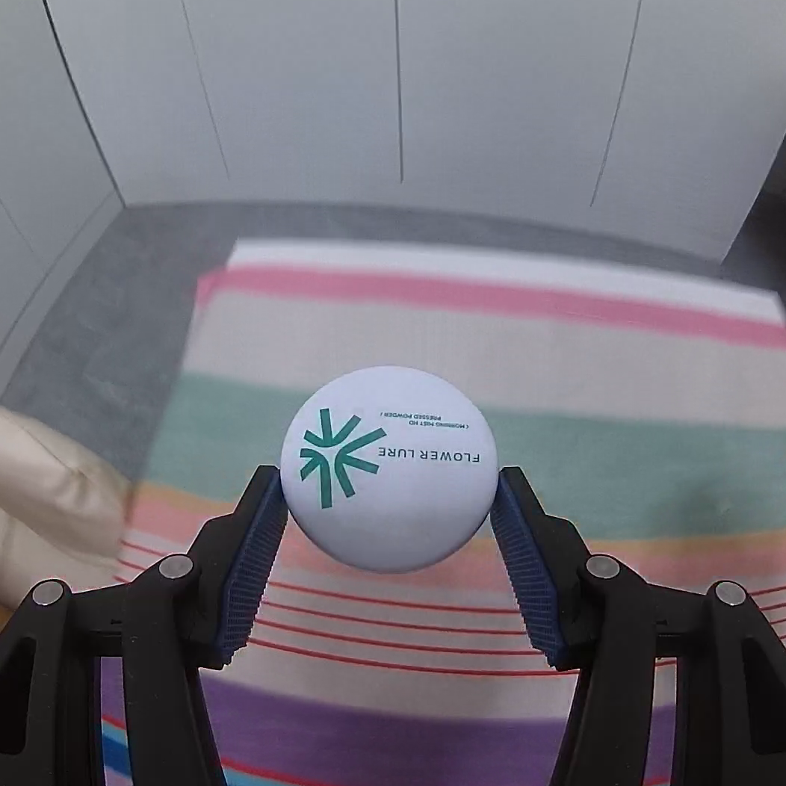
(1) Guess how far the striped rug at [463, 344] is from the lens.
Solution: Its depth is about 32.3 centimetres.
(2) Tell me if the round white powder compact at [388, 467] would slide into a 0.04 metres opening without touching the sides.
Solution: no
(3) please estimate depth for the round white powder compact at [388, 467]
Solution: Maybe 10.9 centimetres.
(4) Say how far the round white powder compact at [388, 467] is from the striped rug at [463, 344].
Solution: I'd say 22.4 centimetres.
